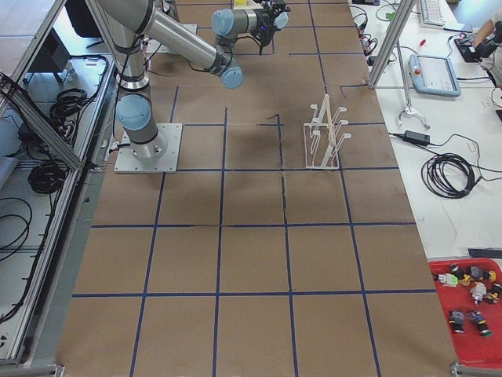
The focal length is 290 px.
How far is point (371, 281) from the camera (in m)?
0.957
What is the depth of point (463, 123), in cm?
138.5
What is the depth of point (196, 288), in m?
0.954
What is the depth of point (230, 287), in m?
0.956
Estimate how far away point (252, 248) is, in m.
1.021
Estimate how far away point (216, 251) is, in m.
1.014
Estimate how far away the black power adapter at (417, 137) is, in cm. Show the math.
Actual size ≈ 10.9 cm
Edge pixels: (405, 135), (429, 139)
Size in the image = √((429 − 405)² + (139 − 135)²) = 24 px
Depth = focal length × actual size ÷ size in the image = 290 × 10.9 ÷ 24 = 131.7 cm
